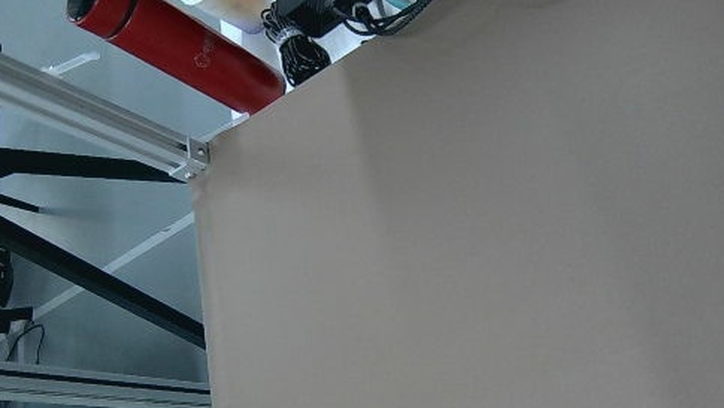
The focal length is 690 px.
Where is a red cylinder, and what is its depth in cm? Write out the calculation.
Location: (117, 9)
Edges: (159, 67), (190, 18)
Span in pixels = sqrt((190 - 159)^2 + (67 - 18)^2) = 58 px
True span: about 5.8 cm
Depth = focal length * true span / span in pixels = 690 * 5.8 / 58 = 69.0 cm
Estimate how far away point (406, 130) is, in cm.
61.5
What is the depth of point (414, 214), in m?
0.587
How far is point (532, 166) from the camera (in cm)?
53.7
